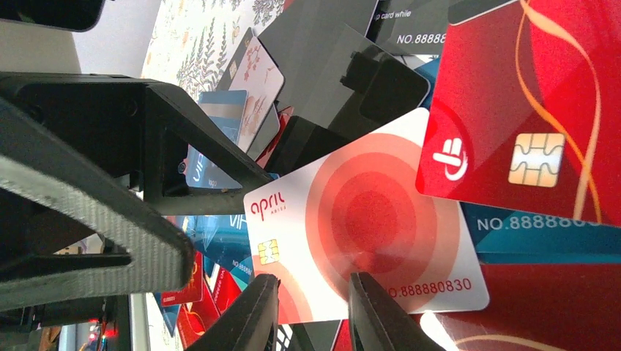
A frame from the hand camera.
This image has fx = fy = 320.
**What's the depth of point (231, 243) in this frame? Round it.**
approx. 0.17 meters

**Which one's further back, point (376, 210) or point (529, 34)?**
point (376, 210)

**Can you estimate how far point (529, 34) is from point (412, 20)? Round it.**
approx. 0.04 meters

**Find the difference in distance from the camera, point (256, 102) versus point (381, 145). Round it.**
approx. 0.07 meters

**How far does the camera sit from point (412, 20)? Round it.**
approx. 0.10 meters

**depth of point (384, 206)
Round it.**
approx. 0.10 meters

**What's the spatial distance between point (381, 145) and point (231, 243)? Round it.**
approx. 0.10 meters

